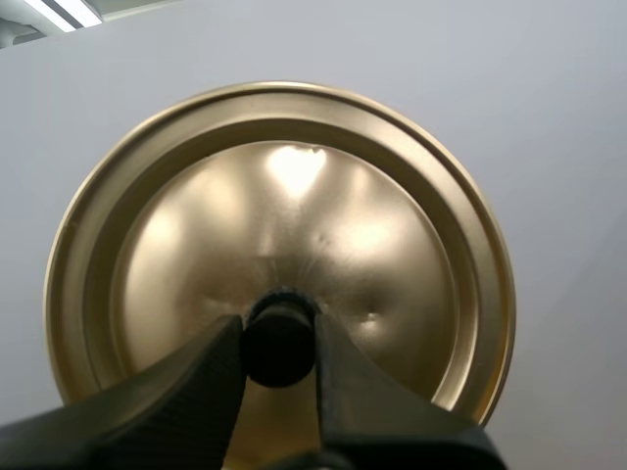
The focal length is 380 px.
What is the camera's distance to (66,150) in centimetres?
36.7

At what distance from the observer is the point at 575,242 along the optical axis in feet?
1.51

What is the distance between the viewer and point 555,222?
452 millimetres

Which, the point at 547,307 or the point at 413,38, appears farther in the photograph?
the point at 547,307

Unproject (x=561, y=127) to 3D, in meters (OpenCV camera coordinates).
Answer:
(0.278, -0.123, 0.434)

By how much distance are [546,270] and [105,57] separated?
0.54 m

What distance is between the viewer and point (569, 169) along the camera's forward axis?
44.4cm

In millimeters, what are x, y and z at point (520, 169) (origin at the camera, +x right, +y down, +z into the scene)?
(230, -74, 435)

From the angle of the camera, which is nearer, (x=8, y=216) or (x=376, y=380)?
(x=376, y=380)

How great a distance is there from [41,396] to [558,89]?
660 mm

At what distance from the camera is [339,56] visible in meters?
0.39

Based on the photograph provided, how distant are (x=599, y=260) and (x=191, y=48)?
1.732 ft

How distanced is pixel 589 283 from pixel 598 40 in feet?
0.93

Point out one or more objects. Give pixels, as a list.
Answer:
- round golden lid (293, 196)

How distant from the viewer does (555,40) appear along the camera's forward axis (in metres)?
0.42

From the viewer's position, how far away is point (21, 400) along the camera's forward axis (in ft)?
1.31

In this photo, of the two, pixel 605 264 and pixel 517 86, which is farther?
pixel 605 264

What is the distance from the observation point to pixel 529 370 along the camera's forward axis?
0.48 meters
